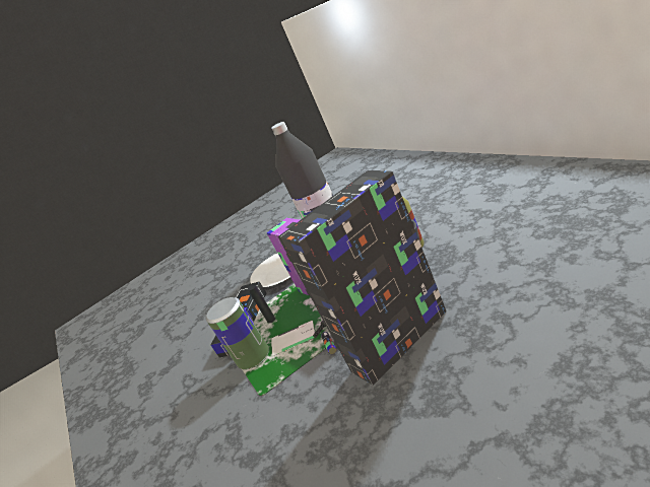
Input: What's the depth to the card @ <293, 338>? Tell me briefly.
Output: 88.8 centimetres from the camera.
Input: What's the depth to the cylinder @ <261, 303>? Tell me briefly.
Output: 94.3 centimetres from the camera.
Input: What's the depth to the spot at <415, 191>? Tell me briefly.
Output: 120.5 centimetres from the camera.
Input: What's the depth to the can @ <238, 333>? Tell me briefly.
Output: 82.5 centimetres from the camera.
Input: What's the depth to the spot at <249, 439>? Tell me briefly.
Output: 72.0 centimetres from the camera.
